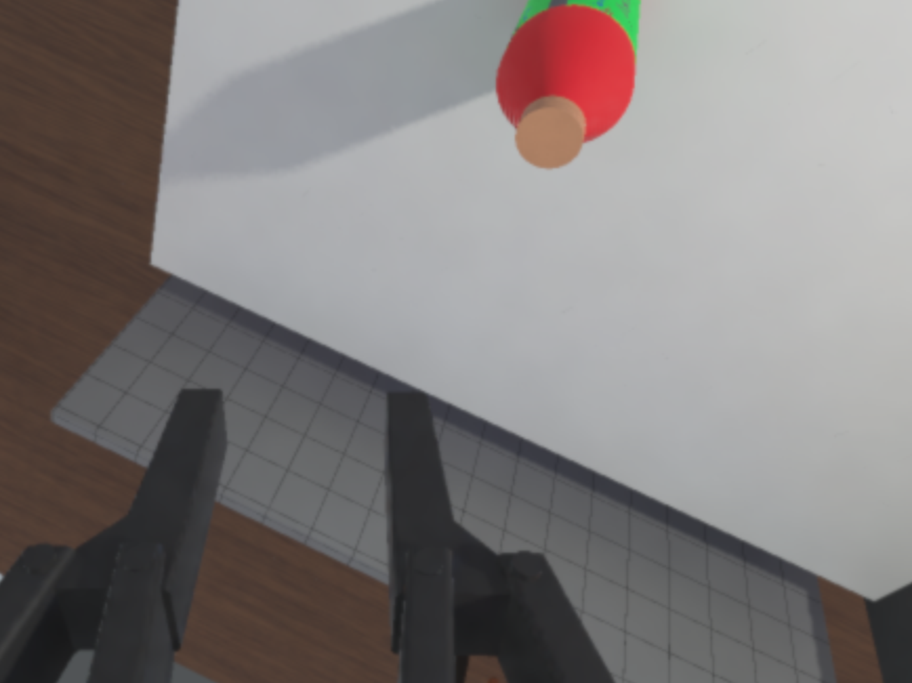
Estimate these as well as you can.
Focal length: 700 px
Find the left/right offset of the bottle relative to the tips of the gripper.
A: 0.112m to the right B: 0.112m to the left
A
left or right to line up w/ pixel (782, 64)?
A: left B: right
B
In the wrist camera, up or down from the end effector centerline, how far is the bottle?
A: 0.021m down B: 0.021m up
B
